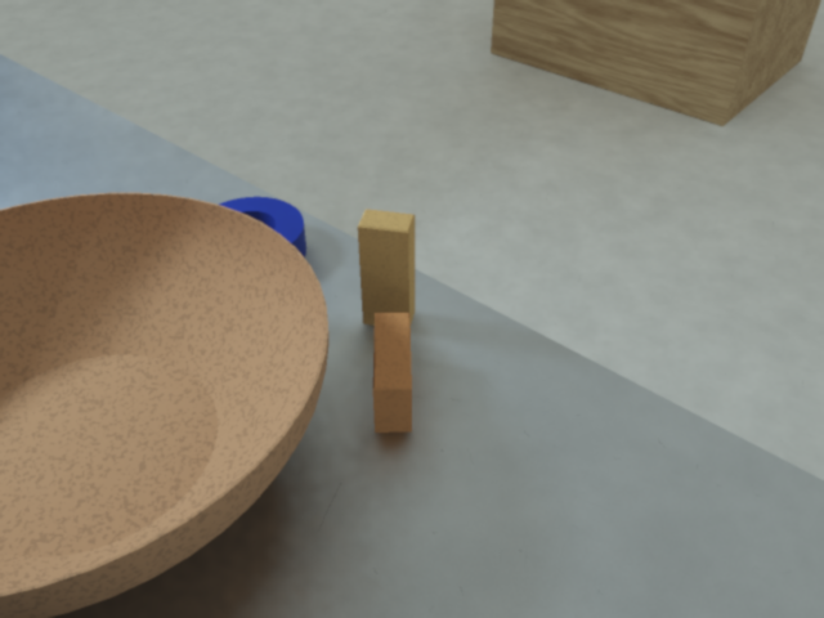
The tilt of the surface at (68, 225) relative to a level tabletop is 75 deg.
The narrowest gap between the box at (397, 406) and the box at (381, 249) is 1.9 cm.
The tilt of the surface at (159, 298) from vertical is 56 deg.
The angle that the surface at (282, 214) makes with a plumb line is 89 deg.
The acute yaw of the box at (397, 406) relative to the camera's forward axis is 1 deg.
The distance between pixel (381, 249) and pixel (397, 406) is 8.0 cm.
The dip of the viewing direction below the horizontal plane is 40 deg.
